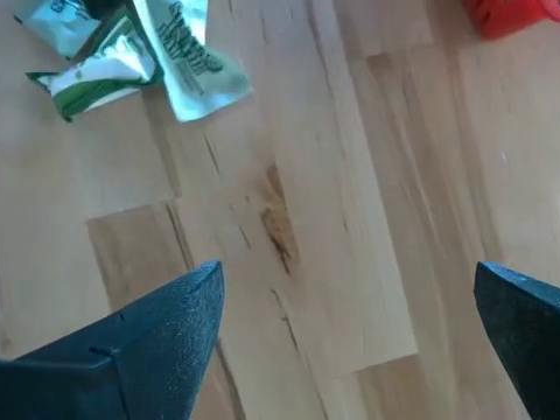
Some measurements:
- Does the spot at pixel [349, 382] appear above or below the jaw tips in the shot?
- The spot at pixel [349, 382] appears below the jaw tips in the shot.
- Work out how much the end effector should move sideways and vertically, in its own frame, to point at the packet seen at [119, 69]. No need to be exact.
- Move 9 cm to the left and 6 cm up.
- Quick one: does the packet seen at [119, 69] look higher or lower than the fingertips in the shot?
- In the shot, the packet seen at [119, 69] appears higher than the fingertips.
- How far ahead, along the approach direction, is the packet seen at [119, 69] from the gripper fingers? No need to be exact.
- 7 cm.
